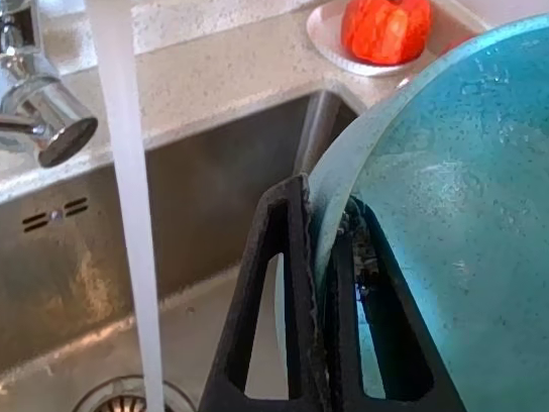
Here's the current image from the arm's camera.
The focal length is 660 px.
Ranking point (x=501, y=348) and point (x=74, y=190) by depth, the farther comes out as point (x=74, y=190).
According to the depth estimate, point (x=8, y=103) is 0.392 m from the camera.
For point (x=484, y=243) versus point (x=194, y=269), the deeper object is point (x=194, y=269).
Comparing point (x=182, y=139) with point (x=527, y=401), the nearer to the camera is point (x=527, y=401).
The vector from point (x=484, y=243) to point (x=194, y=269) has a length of 0.489 m.
